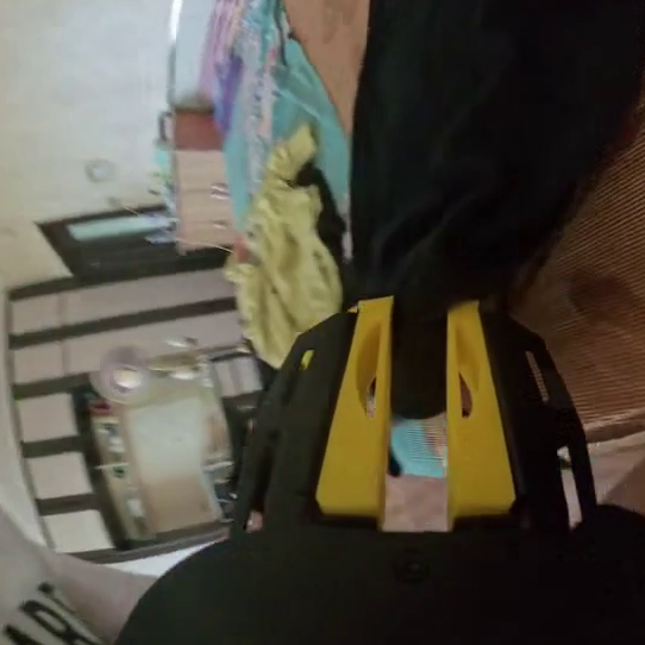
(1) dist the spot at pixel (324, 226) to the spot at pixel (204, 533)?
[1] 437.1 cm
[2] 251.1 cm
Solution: 1
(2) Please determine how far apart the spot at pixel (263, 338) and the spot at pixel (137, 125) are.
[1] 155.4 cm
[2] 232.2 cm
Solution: 2
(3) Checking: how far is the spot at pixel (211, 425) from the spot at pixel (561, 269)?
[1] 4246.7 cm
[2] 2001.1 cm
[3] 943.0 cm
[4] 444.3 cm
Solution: 4
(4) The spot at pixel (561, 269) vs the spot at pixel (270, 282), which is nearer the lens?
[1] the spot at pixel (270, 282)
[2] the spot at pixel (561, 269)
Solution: 2
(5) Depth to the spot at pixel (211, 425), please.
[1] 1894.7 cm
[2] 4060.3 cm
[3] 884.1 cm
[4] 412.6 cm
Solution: 4
